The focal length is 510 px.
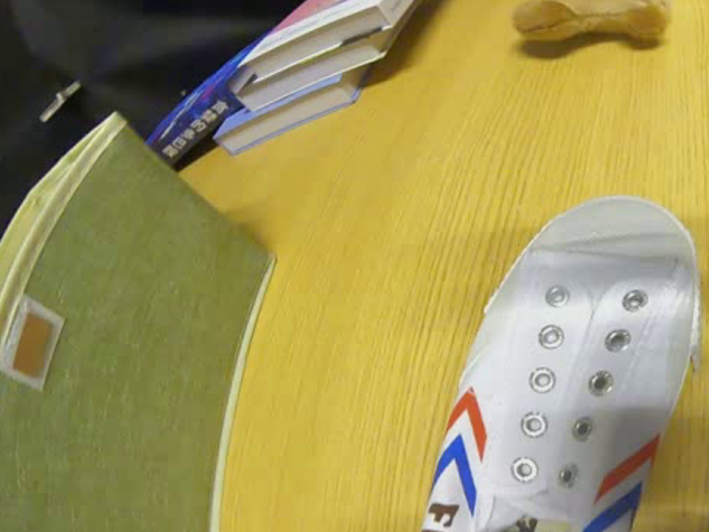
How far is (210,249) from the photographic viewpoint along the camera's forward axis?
0.332 meters

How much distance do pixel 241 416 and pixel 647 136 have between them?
322 millimetres

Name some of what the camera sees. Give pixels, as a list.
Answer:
- storage box (108, 394)

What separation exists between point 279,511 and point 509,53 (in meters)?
0.421

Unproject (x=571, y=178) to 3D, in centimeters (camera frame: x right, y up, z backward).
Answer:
(12.0, 6.1, -27.3)

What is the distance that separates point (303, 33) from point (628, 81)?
285mm

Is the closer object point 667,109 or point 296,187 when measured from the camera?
point 667,109

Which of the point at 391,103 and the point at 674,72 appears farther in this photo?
the point at 391,103

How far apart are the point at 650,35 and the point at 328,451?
15.22 inches

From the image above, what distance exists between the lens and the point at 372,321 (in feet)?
0.965

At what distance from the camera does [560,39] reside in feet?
1.111

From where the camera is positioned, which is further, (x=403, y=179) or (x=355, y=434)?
(x=403, y=179)

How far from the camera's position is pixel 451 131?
1.186 ft

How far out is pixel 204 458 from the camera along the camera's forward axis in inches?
11.73

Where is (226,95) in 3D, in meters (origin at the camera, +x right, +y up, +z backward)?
(-0.163, 0.210, -0.527)

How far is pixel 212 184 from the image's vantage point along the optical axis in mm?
548

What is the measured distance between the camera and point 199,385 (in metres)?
0.309

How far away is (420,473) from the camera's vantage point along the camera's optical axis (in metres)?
0.223
